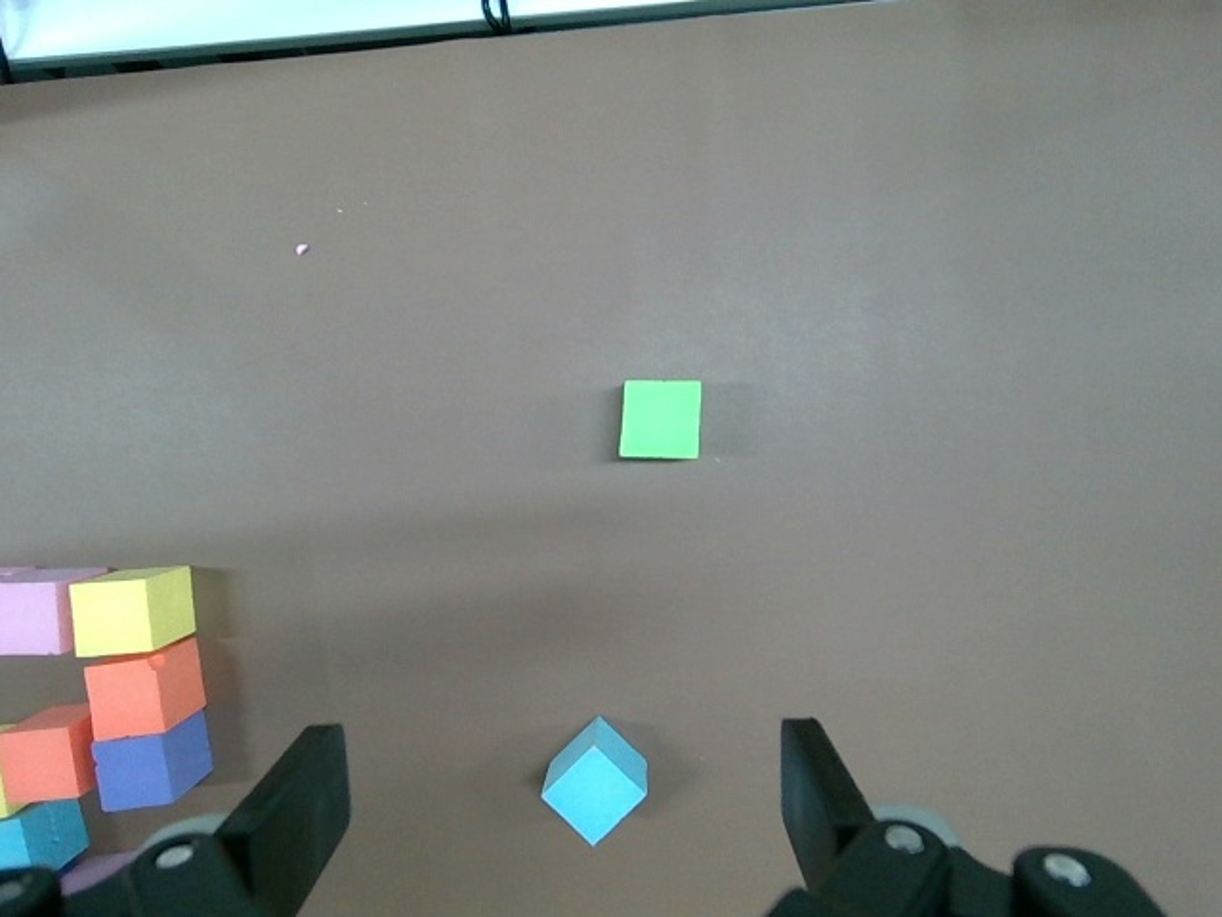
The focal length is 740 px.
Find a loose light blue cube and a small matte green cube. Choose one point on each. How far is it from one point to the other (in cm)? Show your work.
Loose light blue cube: at (594, 780), depth ≈ 58.1 cm
Small matte green cube: at (659, 419), depth ≈ 56.1 cm
Gap across the image ≈ 28.8 cm
Depth gap = 58.1 - 56.1 = 2.0 cm
Straight-line distance = √(gap across the image² + depth gap²) = √(28.8² + 2.0²) = 28.9 cm
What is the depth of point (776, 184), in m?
0.604
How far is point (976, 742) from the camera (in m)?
0.623
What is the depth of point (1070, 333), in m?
0.601
